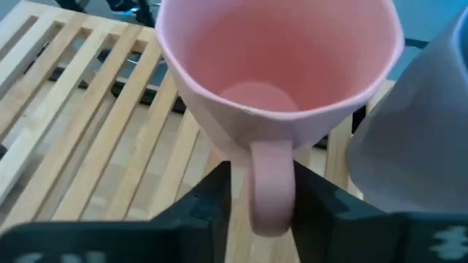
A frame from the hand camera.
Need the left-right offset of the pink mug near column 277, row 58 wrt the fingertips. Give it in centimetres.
Right: 1.4 cm

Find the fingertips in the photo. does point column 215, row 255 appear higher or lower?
Lower

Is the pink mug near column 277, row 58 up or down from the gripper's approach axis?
Up

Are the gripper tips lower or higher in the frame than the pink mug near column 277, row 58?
Lower

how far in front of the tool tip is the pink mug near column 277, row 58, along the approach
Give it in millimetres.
About 46 mm

